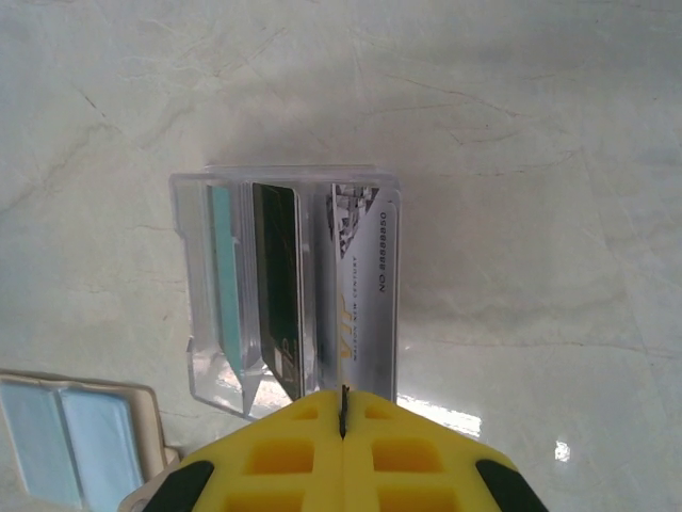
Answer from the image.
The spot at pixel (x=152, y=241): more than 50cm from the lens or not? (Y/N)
N
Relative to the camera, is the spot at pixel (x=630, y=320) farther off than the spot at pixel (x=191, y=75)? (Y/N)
N
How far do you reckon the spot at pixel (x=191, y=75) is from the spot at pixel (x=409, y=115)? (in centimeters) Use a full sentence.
Measured in 3D, the distance from the spot at pixel (x=191, y=75) to the spot at pixel (x=409, y=115) is 11.3cm.
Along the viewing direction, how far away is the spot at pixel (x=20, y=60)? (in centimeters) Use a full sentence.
The picture puts the spot at pixel (x=20, y=60) at a depth of 24.6cm.
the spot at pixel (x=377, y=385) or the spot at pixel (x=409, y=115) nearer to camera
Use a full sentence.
Of the spot at pixel (x=377, y=385) and the spot at pixel (x=409, y=115), the camera is closer to the spot at pixel (x=377, y=385).
